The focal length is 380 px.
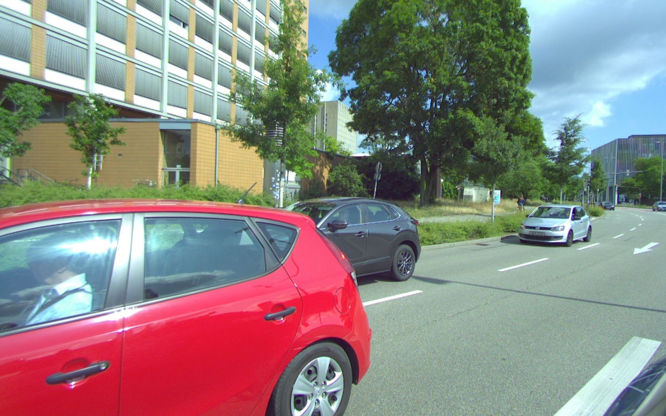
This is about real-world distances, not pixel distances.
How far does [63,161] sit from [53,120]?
2634 millimetres

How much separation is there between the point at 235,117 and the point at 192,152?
13.6 metres

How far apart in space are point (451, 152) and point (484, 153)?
9.76 m

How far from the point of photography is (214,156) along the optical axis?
880 inches

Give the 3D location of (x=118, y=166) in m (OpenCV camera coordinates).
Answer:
(-12.64, -2.34, 22.47)

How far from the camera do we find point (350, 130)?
36807 millimetres

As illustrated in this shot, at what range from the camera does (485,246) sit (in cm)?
1281

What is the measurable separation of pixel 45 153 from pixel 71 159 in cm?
206

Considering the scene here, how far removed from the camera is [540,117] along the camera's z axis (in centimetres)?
2945

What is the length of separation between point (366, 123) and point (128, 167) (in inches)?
699

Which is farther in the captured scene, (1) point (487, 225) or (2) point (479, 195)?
(2) point (479, 195)

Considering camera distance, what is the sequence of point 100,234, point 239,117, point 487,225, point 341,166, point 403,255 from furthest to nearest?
point 341,166, point 487,225, point 239,117, point 403,255, point 100,234

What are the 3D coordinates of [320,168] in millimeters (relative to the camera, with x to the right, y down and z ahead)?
(-1149, -3504, 34872)

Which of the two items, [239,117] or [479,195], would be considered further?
[479,195]

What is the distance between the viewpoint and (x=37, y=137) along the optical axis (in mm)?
24070

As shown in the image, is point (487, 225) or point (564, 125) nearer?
point (487, 225)

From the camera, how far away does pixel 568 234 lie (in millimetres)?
13082

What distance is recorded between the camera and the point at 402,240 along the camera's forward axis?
7206 millimetres

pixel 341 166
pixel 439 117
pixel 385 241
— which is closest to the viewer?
pixel 385 241

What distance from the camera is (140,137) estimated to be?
22.0 metres

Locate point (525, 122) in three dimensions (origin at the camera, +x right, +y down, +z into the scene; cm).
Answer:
(1409, -603, 2794)

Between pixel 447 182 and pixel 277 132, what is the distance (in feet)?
194

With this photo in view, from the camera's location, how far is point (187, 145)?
24.0 m
